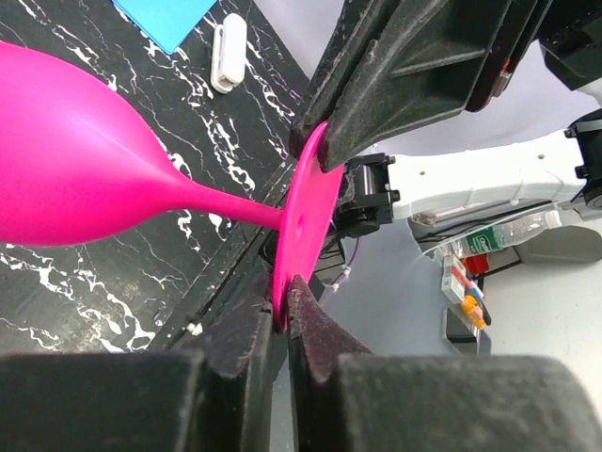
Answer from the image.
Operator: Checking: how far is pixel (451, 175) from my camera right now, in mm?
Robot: approximately 450 mm
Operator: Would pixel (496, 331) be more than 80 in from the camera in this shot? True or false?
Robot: true
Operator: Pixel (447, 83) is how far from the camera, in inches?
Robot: approximately 6.3 in
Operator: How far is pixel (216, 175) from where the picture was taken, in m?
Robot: approximately 0.484 m
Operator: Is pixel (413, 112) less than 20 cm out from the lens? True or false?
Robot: true
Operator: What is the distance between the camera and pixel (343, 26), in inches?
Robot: approximately 5.0 in
